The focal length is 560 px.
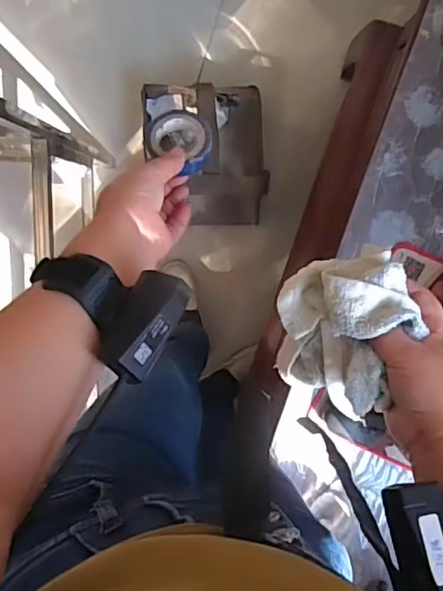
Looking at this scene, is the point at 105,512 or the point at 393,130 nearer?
the point at 105,512

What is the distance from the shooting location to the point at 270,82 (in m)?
1.150

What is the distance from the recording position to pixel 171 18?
1128mm

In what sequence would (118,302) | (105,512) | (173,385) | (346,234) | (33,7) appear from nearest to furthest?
(118,302)
(105,512)
(173,385)
(346,234)
(33,7)

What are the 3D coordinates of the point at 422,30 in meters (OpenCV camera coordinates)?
(0.271, -0.358, 0.745)

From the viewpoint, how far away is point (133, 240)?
1.329ft

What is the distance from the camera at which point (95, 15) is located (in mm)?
1120

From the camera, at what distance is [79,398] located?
344 mm

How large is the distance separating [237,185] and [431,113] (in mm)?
489

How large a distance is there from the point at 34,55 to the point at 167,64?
26.5cm

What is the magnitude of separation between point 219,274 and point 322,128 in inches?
14.88

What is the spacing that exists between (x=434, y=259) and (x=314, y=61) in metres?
0.554

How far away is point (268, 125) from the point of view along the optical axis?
1.179 metres

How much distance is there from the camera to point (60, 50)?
1.136 m

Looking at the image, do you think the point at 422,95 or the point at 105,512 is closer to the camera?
the point at 105,512

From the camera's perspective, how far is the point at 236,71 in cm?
114.8

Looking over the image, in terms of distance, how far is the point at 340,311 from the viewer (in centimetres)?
40.0

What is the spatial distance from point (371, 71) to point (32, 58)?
2.198 ft

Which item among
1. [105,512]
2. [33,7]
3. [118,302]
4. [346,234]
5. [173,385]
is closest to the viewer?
[118,302]

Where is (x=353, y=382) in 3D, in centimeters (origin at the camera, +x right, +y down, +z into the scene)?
(9.7, 6.3, 41.2)

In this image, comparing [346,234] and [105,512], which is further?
[346,234]

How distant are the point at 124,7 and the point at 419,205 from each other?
0.734 metres

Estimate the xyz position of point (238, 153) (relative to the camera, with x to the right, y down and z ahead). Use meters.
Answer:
(0.036, -0.301, 1.182)
